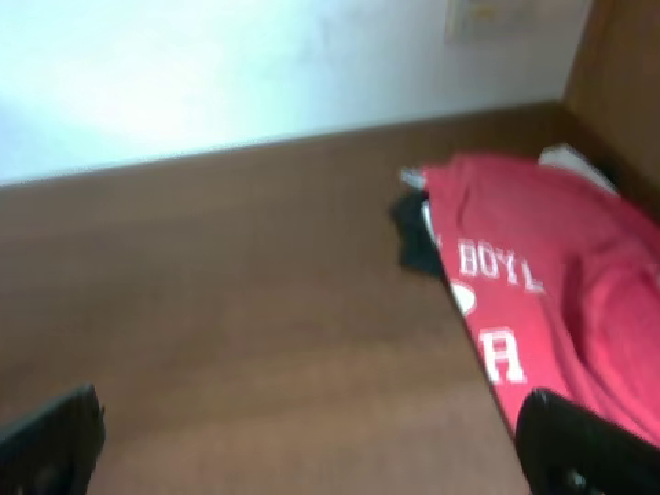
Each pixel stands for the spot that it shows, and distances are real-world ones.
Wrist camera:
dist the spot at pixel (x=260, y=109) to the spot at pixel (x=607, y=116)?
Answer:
Approximately 56.5 cm.
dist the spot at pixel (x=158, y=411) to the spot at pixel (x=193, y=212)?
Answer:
Approximately 30.3 cm.
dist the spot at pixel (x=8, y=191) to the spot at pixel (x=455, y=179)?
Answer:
Approximately 71.1 cm.
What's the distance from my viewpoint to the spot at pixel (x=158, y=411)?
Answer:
Approximately 44.2 cm.
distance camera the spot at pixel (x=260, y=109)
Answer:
Approximately 72.1 cm.
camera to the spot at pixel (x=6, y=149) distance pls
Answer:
Approximately 67.8 cm.
